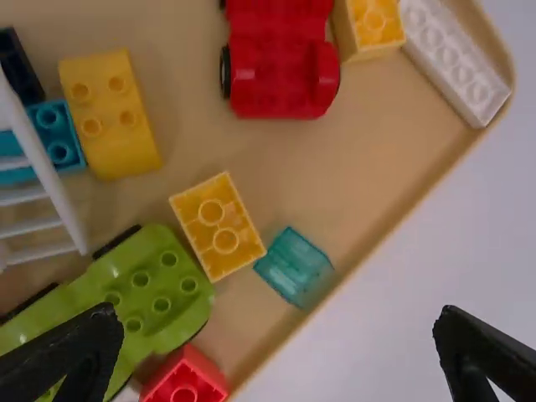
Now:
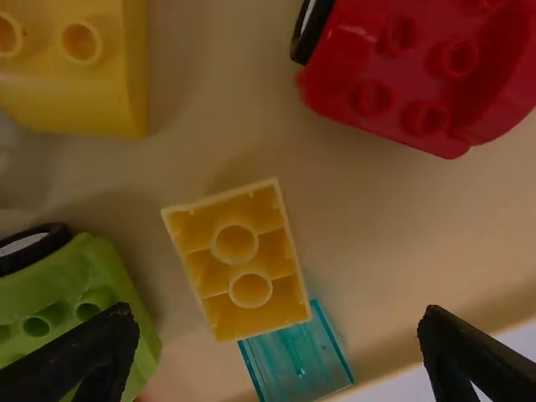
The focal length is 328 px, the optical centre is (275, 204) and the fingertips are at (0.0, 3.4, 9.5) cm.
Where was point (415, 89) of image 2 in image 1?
[285, 90]
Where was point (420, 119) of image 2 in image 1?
[294, 102]
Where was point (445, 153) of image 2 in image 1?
[314, 116]
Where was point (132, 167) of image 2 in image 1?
[160, 185]
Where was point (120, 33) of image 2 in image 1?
[141, 108]
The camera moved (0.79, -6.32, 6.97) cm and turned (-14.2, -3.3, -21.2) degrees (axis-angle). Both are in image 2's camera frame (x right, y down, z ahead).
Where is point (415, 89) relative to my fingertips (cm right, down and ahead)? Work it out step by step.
Match in image 1: (285, 90)
Lens distortion: small
Without the rotation = (285, 90) rotated by (14.2, 3.3, 21.2) degrees = (368, 6)
Parallax in y = 6 - 89 = -83 px
Pixels from centre = 6 - 204 = -198 px
Depth = (focal length * move down - pixels from centre * move ahead) / parallax = (328 * (-6.32) - (-198) * 6.97) / (-83) = (-2072.96 - (-1380.06)) / (-83) = -692.9 / (-83) = 8.3 cm
Right of the camera = (x - centre x) * depth / focal length = (415 - 275) * 8.3 / 328 = 3.5 cm
Down from the camera = (y - centre y) * depth / focal length = (89 - 204) * 8.3 / 328 = -2.9 cm
From the fingertips = (right, down, depth) - fingertips = (3.5, -2.9, 8.3) - (0.0, 3.4, 9.5) = (3.5, -6.3, -1.2) cm
Between the fingers? no
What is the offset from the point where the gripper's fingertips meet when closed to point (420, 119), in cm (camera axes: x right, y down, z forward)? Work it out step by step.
Match in image 1: (294, 102)
Lens distortion: small
Without the rotation = (294, 102) rotated by (14.2, 3.3, 21.2) degrees = (372, 24)
Parallax in y = 24 - 119 = -95 px
Pixels from centre = 24 - 204 = -180 px
Depth = (focal length * move down - pixels from centre * move ahead) / parallax = (328 * (-6.32) - (-180) * 6.97) / (-95) = (-2072.96 - (-1254.6)) / (-95) = -818.36 / (-95) = 8.6 cm
Right of the camera = (x - centre x) * depth / focal length = (420 - 275) * 8.6 / 328 = 3.8 cm
Down from the camera = (y - centre y) * depth / focal length = (119 - 204) * 8.6 / 328 = -2.2 cm
From the fingertips = (right, down, depth) - fingertips = (3.8, -2.2, 8.6) - (0.0, 3.4, 9.5) = (3.8, -5.6, -0.9) cm
Between the fingers? no
